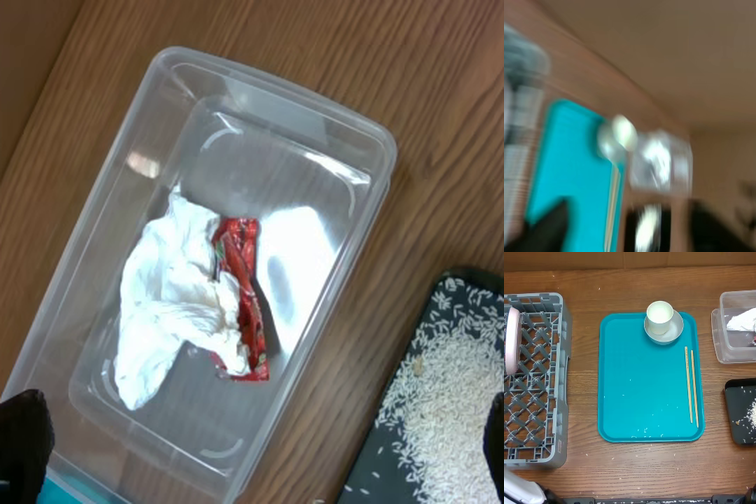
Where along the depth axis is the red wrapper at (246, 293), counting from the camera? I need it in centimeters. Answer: Approximately 37.3cm
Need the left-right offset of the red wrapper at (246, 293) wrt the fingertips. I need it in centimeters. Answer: Left 1.7cm
